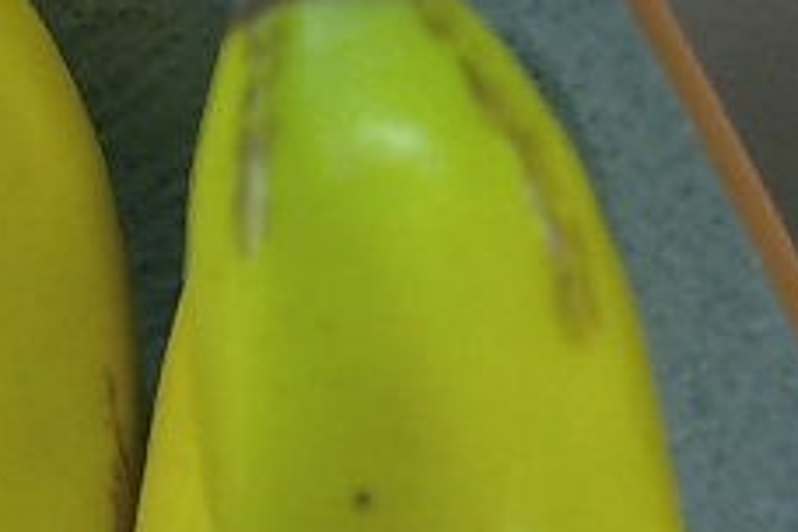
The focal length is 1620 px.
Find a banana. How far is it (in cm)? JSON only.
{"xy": [446, 512], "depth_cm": 13.6}
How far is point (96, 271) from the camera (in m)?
0.21
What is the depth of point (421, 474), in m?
0.14
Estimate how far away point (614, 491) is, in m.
0.14
